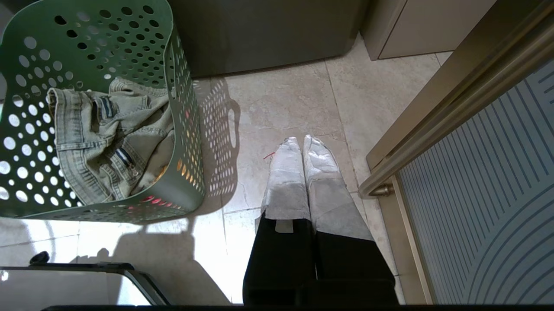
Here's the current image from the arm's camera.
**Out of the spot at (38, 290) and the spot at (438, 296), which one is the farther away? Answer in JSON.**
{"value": "spot at (438, 296)"}

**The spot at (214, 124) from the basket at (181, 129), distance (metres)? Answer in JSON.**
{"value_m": 0.296}

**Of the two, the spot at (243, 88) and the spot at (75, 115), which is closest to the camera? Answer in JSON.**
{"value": "spot at (75, 115)"}

